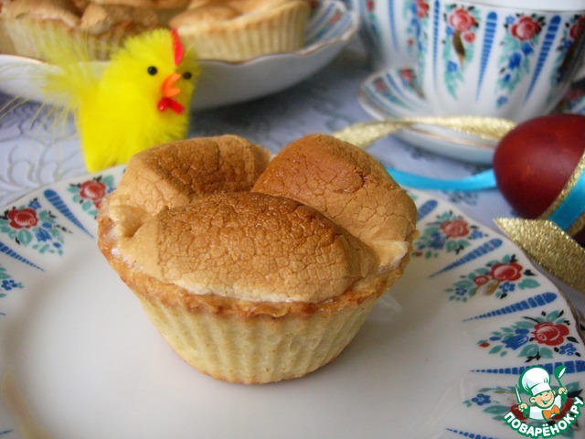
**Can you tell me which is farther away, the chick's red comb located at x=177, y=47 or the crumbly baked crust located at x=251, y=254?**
chick's red comb

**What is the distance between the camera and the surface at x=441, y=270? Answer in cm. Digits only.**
26.4

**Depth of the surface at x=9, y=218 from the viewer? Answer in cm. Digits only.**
25.4

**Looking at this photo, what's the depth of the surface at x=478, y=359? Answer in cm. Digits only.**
23.4

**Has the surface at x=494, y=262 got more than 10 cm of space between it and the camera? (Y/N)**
Y

